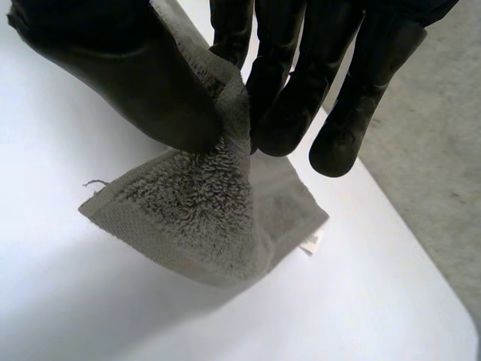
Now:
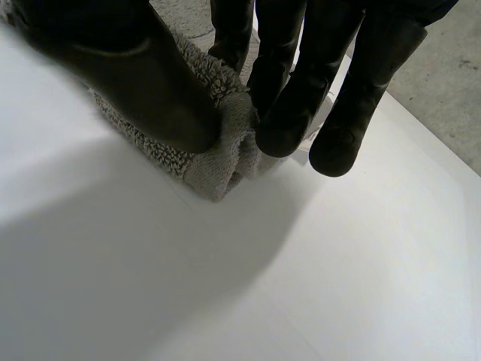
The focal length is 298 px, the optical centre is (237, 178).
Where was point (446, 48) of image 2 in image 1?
[441, 179]
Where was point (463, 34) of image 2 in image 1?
[456, 173]
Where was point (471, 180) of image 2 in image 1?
[437, 300]
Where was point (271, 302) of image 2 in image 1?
out of view
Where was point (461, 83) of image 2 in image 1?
[449, 211]
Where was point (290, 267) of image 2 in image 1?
out of view
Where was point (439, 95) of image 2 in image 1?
[430, 214]
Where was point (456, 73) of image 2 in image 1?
[446, 201]
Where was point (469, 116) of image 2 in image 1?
[452, 239]
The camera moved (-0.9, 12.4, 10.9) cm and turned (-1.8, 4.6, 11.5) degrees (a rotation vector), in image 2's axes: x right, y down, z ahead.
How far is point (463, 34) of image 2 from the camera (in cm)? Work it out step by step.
Same point in image 1: (456, 173)
Lens distortion: small
With the camera's turn undone = (456, 173) rotated by (1.8, -4.6, -11.5) degrees = (416, 125)
Shift in y = 125 - 34 = 91 px
Pixels from centre = 125 - 178 = -53 px
Depth = (focal length · move down - pixels from centre · move ahead) / shift = (298 · 12.4 - (-53) · 10.9) / 91 = (3695.2 - (-577.7)) / 91 = 4272.9 / 91 = 47.0 cm
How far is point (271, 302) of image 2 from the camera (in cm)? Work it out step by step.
Same point in image 1: out of view, so can't triangulate
Estimated depth ≈ 13.3 cm
